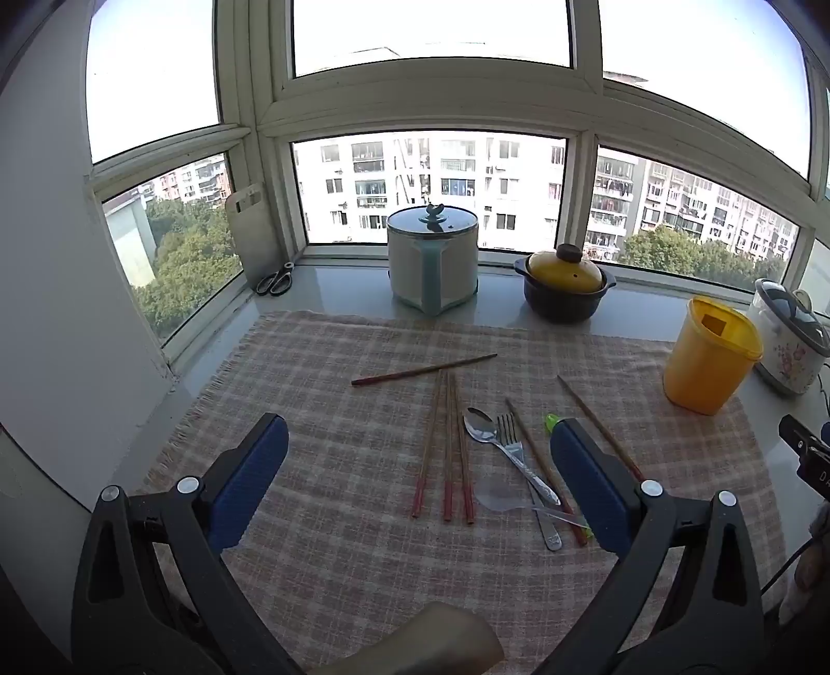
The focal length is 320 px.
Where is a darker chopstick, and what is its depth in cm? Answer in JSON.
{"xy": [462, 362], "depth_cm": 48.9}
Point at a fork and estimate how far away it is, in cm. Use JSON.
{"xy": [506, 427], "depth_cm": 39.1}
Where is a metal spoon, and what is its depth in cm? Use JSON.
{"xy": [480, 425], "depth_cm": 39.6}
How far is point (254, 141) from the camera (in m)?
0.59
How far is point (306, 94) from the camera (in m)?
0.57
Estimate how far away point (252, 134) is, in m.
0.58
